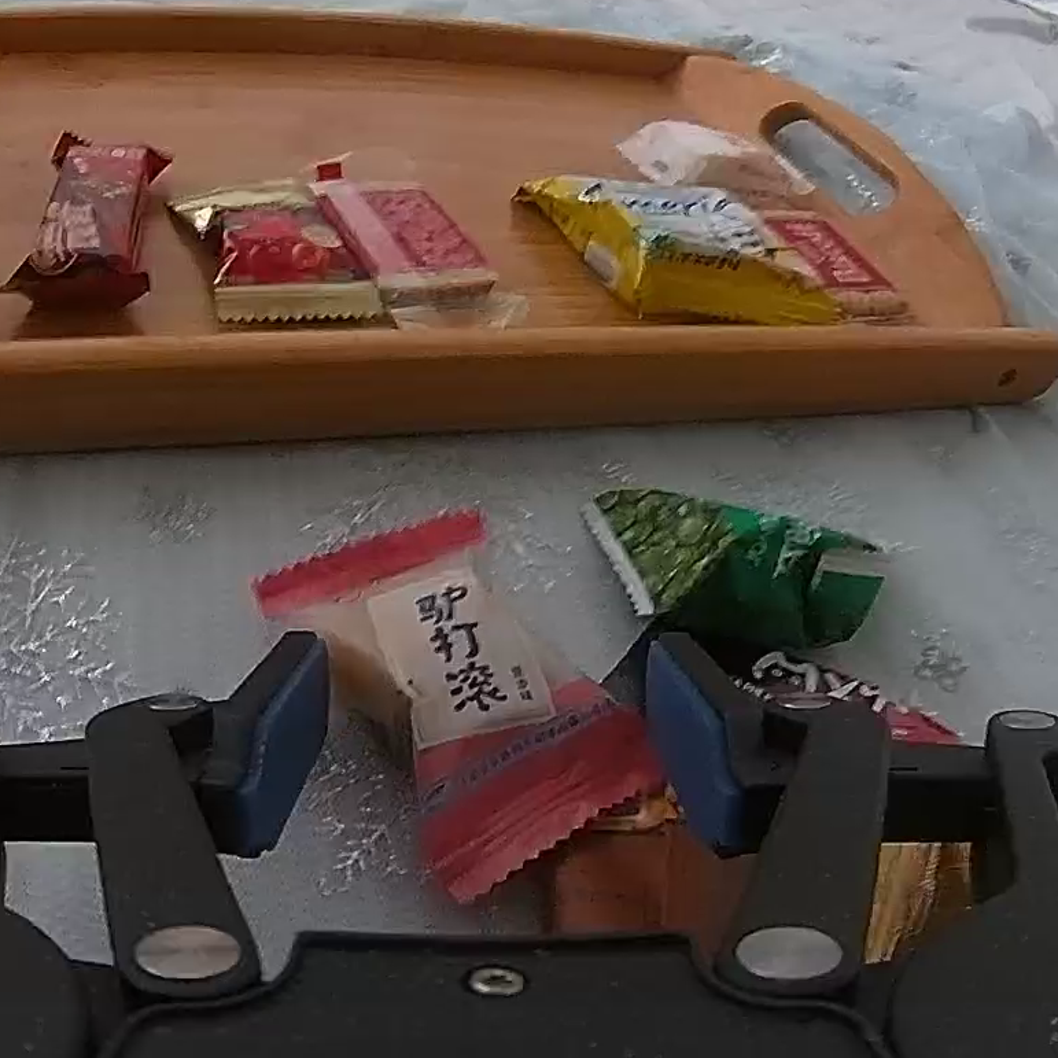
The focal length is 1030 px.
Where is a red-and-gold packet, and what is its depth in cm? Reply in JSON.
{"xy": [85, 258], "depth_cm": 23.3}
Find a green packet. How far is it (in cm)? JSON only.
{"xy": [703, 568], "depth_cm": 18.4}
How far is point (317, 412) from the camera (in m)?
0.221
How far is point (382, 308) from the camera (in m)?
0.258
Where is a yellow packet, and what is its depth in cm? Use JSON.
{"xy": [673, 251], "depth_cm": 27.2}
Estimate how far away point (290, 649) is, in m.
0.131
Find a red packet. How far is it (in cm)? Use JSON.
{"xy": [519, 747], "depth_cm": 14.3}
